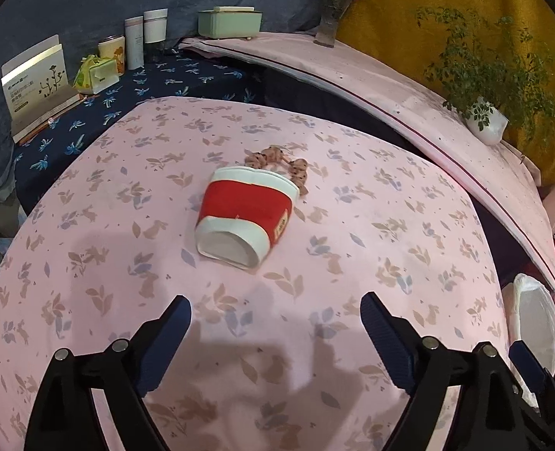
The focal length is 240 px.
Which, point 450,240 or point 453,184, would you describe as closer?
point 450,240

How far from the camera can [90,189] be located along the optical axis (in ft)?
0.730

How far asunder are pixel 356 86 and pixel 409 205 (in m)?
0.309

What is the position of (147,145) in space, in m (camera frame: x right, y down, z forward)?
(-0.183, -0.114, 0.284)

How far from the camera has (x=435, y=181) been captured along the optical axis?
0.344 m

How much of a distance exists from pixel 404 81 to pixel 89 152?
997mm

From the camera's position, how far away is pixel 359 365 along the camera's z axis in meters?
0.159

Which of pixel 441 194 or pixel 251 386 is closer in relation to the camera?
pixel 251 386

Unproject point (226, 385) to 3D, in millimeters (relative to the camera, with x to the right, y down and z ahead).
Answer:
(-36, 114, 138)

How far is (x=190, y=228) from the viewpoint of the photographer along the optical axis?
211 mm

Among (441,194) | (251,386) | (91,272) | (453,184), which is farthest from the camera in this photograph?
(453,184)

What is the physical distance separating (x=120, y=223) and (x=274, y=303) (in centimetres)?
17.2

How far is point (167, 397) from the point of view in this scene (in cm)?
12.3

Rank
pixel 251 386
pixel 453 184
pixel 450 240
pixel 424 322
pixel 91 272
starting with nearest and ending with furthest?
1. pixel 251 386
2. pixel 91 272
3. pixel 424 322
4. pixel 450 240
5. pixel 453 184

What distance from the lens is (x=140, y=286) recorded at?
17.0cm

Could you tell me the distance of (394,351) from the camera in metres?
0.073

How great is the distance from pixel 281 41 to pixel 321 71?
1.406 feet

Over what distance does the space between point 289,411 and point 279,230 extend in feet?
0.476

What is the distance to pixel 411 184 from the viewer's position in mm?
317

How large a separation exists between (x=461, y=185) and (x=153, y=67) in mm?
893

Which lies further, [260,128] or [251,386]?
[260,128]

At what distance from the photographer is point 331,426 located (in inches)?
4.97

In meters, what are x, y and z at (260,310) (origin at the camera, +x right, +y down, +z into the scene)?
(-0.013, 0.067, 0.177)
